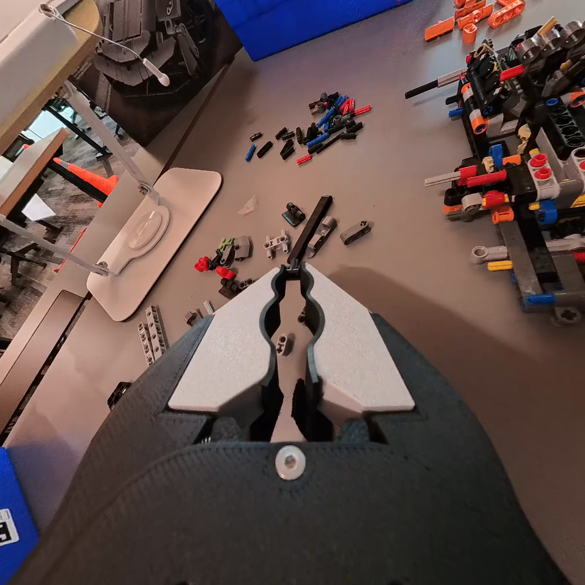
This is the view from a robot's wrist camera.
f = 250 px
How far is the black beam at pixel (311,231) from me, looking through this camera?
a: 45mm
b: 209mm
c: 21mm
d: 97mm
b
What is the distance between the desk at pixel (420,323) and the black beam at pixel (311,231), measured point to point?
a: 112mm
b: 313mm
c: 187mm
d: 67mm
a
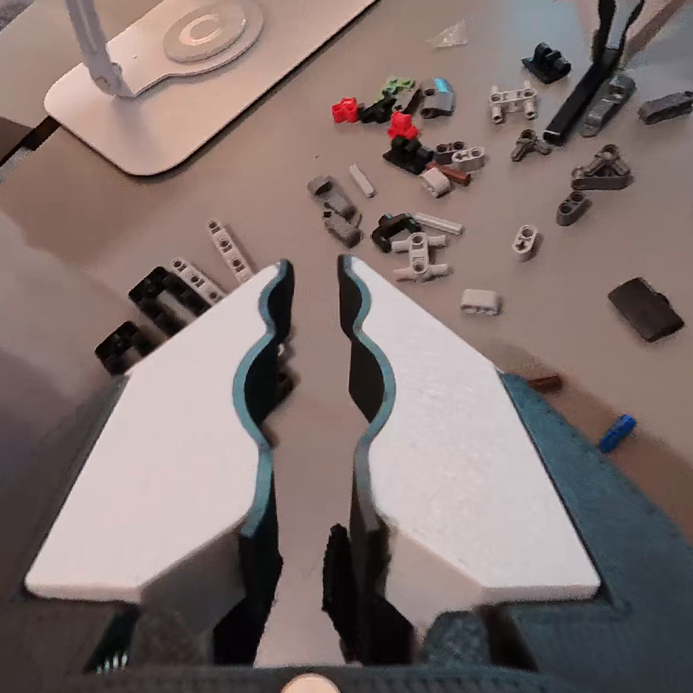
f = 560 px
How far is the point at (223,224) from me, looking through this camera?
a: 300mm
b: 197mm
a
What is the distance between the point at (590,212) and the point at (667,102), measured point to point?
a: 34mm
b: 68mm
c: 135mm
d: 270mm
b
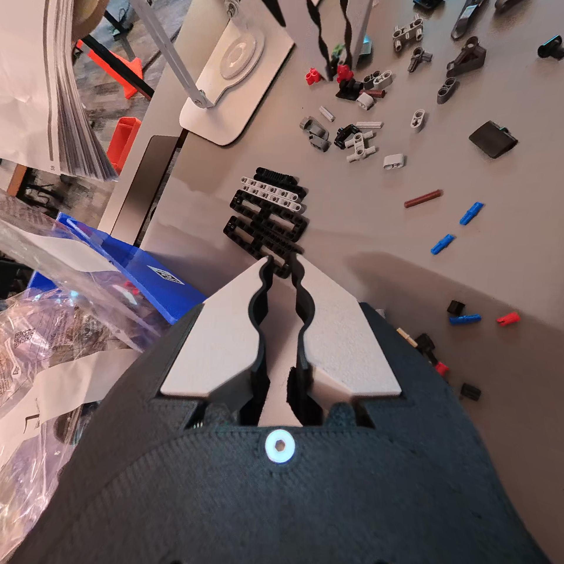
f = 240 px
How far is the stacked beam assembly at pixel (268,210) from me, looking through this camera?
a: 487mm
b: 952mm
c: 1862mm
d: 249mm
d
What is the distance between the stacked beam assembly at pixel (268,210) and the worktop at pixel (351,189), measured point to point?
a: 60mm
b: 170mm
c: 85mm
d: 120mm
c
